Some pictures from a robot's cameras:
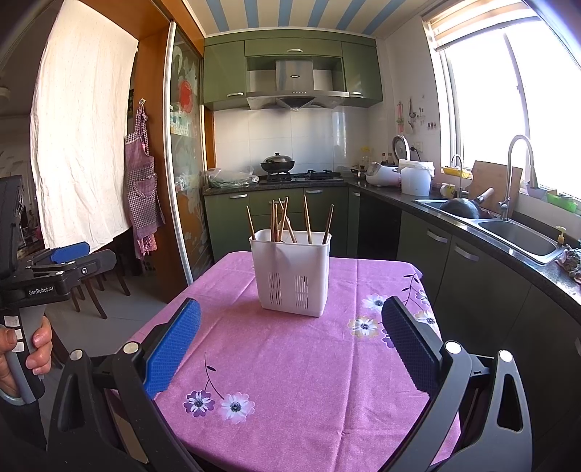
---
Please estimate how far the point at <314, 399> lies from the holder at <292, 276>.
218 mm
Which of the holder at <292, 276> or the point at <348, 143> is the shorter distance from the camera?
the holder at <292, 276>
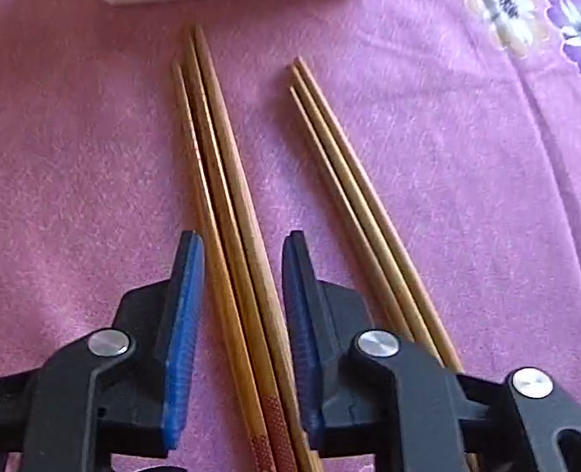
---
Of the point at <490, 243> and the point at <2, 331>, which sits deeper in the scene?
the point at <490, 243>
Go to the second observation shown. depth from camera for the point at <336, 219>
198 mm
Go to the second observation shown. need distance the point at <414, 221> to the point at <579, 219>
107 mm
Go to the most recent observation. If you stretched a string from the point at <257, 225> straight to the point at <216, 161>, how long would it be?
28 mm
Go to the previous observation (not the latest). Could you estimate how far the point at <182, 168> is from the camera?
1448 mm
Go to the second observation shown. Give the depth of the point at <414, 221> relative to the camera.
208 mm
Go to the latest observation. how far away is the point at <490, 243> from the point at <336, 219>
77 mm
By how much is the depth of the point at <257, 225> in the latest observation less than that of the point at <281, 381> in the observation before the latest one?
101 mm
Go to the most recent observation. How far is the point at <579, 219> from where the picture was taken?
239 mm
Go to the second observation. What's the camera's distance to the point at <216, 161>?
183 mm
